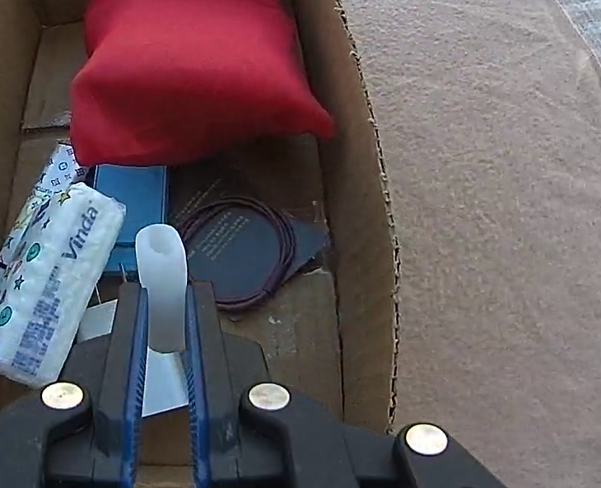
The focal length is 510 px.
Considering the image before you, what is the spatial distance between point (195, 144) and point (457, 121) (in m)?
0.141

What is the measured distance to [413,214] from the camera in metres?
0.237

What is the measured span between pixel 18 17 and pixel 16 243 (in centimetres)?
13.4

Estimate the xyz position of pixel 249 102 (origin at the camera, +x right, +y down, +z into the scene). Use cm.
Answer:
(-1.9, -5.4, 18.9)

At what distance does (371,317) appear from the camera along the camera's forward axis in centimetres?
17.6

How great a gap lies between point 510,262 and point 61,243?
0.197 metres

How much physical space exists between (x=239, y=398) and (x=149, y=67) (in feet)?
0.478

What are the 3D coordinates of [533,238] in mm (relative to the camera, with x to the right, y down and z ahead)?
(118, 1, 236)

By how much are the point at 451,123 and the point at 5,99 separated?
23.4 cm

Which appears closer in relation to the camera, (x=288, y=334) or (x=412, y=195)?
(x=288, y=334)

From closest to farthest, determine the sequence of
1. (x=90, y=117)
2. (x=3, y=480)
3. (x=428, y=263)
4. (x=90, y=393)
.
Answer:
(x=3, y=480) < (x=90, y=393) < (x=90, y=117) < (x=428, y=263)

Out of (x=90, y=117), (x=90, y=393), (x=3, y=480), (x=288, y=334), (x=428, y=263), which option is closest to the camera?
(x=3, y=480)

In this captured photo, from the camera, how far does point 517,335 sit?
22.0cm

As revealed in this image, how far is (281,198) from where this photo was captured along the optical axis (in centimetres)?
23.2

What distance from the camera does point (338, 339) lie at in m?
0.209

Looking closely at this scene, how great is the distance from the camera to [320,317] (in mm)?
212

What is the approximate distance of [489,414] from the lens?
208mm

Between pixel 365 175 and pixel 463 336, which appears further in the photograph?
pixel 463 336

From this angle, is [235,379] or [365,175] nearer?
[235,379]

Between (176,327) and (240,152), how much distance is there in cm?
13.7

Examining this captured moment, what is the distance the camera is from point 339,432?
0.079 metres

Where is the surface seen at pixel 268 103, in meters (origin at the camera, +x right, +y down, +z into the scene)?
(-0.011, -0.054, 0.189)

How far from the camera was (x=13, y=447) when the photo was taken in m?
0.063
